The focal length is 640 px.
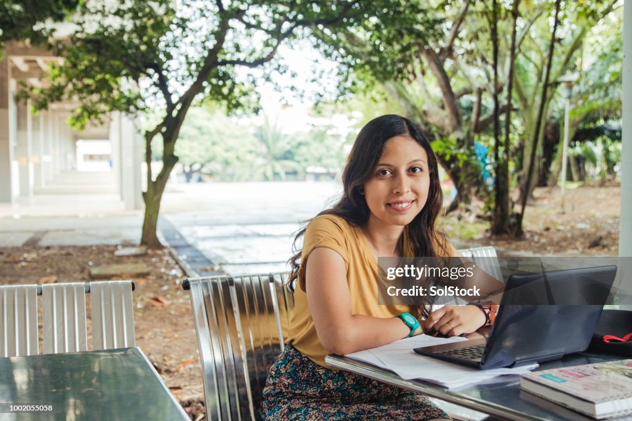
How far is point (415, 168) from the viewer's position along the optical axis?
88.4 inches

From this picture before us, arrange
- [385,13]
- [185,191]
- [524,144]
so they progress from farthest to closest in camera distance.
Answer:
[185,191], [524,144], [385,13]

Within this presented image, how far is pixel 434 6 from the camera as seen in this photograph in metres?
11.9

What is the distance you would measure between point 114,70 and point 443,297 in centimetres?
748

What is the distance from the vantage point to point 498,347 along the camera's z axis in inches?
61.7

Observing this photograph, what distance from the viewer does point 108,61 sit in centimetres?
888

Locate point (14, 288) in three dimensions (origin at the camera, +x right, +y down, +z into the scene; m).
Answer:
(-1.30, 0.34, 2.78)

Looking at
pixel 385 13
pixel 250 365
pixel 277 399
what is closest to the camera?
pixel 277 399

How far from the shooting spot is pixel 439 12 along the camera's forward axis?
35.8 feet

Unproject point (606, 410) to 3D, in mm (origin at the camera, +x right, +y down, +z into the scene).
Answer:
(604, 417, 1339)

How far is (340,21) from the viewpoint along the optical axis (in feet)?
27.7

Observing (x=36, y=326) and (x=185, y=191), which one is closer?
(x=36, y=326)

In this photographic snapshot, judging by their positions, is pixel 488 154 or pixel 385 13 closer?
pixel 385 13

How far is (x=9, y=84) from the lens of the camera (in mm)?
20109

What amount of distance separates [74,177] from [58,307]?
132 ft

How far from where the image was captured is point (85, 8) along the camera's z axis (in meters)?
8.71

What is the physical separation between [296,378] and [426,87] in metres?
10.8

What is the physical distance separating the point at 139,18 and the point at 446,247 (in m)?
7.23

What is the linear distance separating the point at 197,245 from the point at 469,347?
901 centimetres

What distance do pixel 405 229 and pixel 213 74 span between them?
7737 millimetres

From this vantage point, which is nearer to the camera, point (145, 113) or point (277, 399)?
point (277, 399)

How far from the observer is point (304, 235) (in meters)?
2.25

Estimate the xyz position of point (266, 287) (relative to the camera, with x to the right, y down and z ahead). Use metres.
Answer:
(-0.22, 0.35, 2.90)
